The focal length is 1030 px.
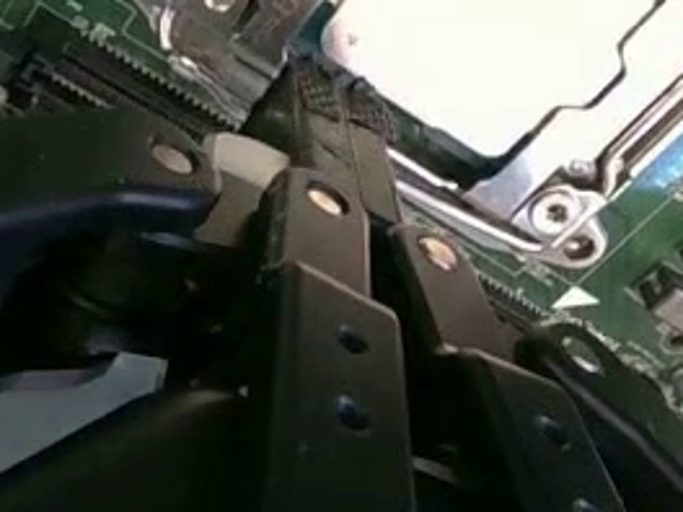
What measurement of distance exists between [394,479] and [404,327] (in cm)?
3.6

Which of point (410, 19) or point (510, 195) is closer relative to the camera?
point (410, 19)

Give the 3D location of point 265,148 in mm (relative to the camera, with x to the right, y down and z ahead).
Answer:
(-10, -14, 134)

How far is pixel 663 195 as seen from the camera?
0.186 meters

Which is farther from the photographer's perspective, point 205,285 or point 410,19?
point 410,19

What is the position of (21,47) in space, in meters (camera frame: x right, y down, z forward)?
(-0.049, -0.032, 0.151)

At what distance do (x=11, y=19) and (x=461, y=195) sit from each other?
0.081 metres

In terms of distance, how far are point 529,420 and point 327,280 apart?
0.074 feet

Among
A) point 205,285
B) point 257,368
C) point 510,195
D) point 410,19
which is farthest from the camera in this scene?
point 510,195

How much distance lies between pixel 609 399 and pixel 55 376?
5.9cm

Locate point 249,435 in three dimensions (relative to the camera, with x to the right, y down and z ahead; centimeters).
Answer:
(-0.7, 1.4, 8.1)

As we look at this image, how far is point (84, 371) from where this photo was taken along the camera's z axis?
108mm

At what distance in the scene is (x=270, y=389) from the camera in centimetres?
8.2

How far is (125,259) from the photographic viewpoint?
10.5 centimetres

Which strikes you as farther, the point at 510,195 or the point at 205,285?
the point at 510,195

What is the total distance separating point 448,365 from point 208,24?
3.10 inches

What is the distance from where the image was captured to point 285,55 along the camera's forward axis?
16.1cm

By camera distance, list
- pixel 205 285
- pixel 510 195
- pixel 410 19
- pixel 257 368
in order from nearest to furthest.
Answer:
pixel 257 368 → pixel 205 285 → pixel 410 19 → pixel 510 195

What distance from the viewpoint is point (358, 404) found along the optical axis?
0.281 feet

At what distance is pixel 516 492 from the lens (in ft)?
0.283

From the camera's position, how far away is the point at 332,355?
0.090 m

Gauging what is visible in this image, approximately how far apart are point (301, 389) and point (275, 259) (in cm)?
2.3

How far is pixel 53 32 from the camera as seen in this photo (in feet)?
0.528
